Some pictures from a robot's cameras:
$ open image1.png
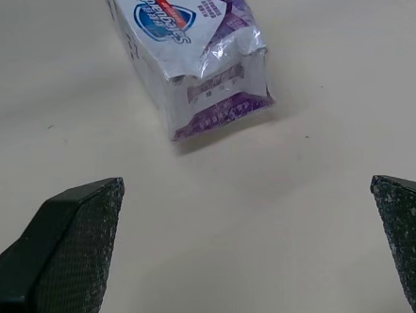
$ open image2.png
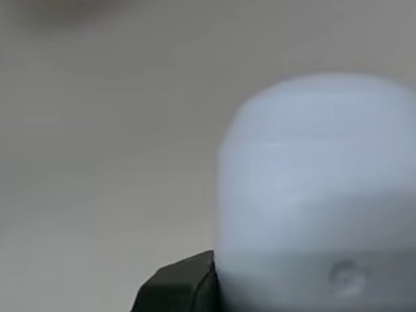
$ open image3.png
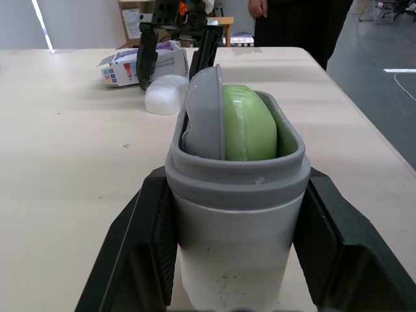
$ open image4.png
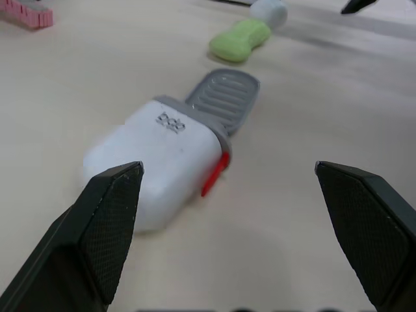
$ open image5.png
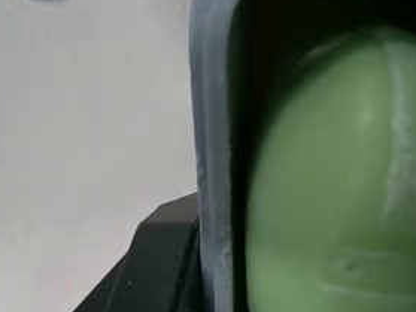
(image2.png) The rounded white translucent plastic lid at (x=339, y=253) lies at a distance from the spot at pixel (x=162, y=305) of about 2.6 centimetres.
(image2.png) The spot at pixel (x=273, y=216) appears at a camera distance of 8.2 centimetres.
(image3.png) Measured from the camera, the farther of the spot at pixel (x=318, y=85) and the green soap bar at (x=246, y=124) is the spot at pixel (x=318, y=85).
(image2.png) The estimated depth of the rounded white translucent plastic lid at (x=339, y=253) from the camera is 7.8 centimetres.
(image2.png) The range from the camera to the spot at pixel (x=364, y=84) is 9.4 centimetres.
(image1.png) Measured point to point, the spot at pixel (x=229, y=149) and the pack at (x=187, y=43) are 4.9 centimetres apart.
